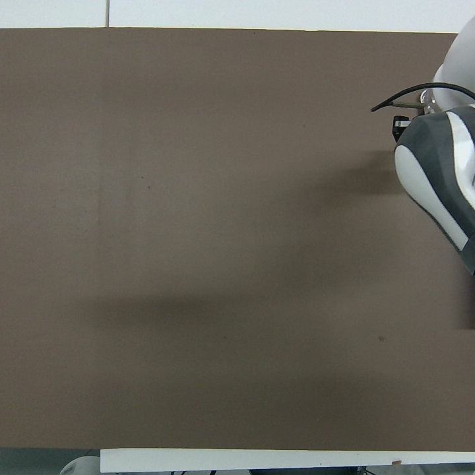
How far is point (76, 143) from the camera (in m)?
0.859
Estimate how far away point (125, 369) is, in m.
0.828
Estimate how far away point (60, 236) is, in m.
0.844
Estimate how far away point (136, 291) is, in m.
0.844
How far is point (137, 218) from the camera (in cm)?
85.4
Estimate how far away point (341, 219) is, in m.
0.854
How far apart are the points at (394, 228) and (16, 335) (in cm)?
72.9
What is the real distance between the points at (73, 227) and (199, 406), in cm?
40.6
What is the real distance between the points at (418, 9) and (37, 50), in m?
0.749
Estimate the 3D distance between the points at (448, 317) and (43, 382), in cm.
75.1
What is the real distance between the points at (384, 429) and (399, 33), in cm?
75.1
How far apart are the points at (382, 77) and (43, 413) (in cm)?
88.9
